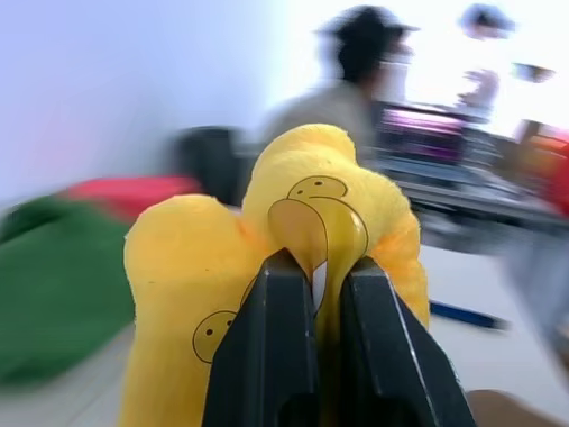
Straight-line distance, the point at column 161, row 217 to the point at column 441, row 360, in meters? 0.074 meters
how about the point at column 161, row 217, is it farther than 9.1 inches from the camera no
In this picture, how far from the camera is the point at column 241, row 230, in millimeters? 103 millimeters
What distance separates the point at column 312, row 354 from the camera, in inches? 2.4 inches
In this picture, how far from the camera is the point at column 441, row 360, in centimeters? 6.3 centimeters
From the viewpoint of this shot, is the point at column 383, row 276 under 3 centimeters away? no
